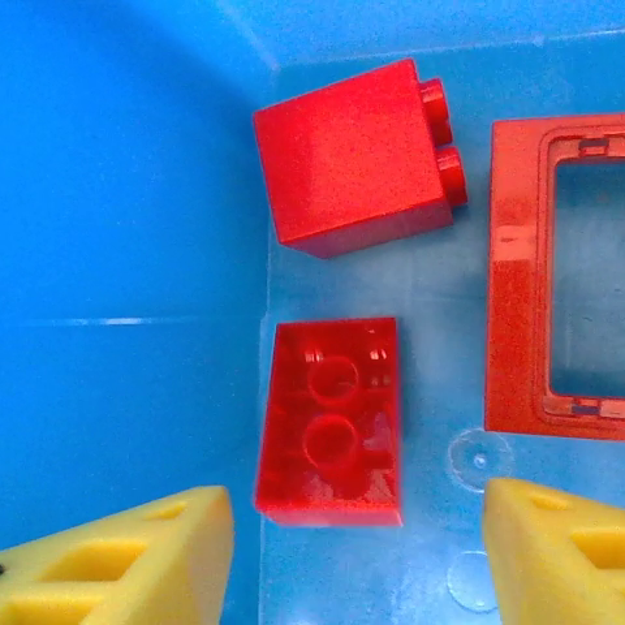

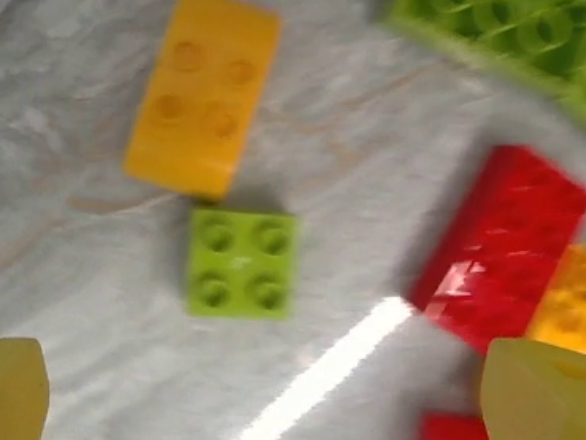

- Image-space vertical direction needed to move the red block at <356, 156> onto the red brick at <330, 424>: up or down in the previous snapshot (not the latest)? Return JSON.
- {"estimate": "down"}
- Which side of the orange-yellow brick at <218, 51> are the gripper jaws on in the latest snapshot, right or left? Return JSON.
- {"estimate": "right"}
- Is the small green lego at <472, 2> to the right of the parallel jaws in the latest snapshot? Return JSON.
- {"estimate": true}
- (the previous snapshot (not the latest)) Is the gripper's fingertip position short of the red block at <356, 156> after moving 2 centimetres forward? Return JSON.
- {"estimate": true}
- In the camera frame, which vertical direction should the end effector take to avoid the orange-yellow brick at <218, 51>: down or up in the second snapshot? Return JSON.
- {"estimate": "down"}
